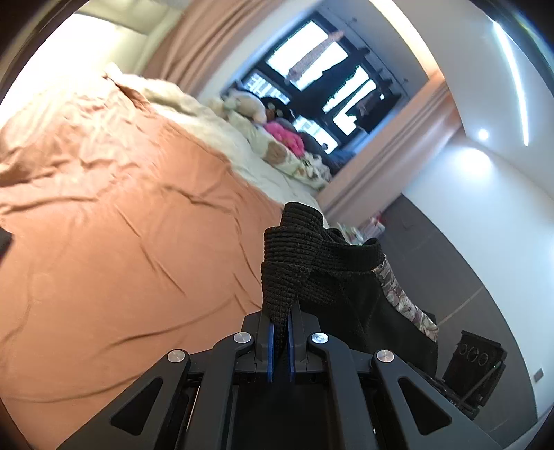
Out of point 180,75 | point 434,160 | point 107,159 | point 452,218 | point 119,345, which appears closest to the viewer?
point 119,345

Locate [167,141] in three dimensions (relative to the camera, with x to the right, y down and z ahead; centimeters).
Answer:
(-43.4, -38.7, 68.1)

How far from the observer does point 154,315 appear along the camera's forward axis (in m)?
0.32

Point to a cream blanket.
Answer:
(215, 124)

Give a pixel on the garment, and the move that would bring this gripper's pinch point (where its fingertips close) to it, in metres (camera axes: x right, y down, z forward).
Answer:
[294,249], offset (0.008, -0.030, -0.029)

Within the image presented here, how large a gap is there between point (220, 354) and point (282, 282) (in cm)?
4.4

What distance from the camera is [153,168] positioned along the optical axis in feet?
1.83

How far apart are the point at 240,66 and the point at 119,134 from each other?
110.3cm

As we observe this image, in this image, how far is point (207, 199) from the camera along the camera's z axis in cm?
66.2

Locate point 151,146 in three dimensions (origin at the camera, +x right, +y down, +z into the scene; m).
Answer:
(-0.454, -0.332, 0.604)

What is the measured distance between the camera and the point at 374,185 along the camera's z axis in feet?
5.84

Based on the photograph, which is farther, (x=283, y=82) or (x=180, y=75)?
(x=283, y=82)

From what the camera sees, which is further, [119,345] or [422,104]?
[422,104]

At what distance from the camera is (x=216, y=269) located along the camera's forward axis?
52.0cm

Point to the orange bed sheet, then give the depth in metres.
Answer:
(114, 221), 0.371 metres

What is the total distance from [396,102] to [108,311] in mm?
2544

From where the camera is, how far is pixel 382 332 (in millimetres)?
120

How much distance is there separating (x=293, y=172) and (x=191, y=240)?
1.38m

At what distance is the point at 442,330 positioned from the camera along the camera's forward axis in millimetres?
1183

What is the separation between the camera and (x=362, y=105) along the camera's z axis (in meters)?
1.68
